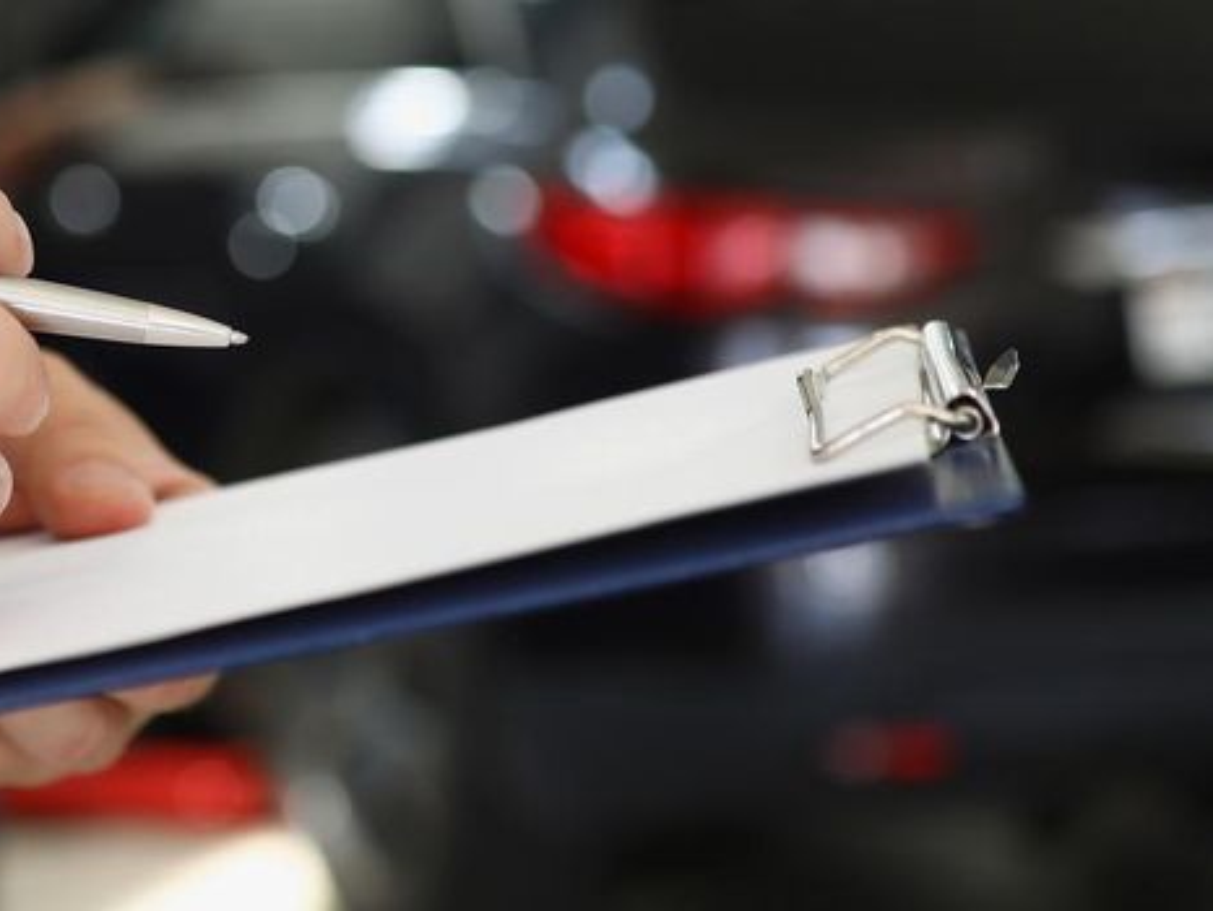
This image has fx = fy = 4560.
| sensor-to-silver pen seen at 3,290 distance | 0.693 meters. |
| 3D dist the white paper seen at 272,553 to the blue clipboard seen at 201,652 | 0.063 meters. |
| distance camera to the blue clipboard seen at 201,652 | 0.651 meters. |
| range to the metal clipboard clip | 0.673 meters. |
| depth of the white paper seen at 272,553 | 0.712 meters. |
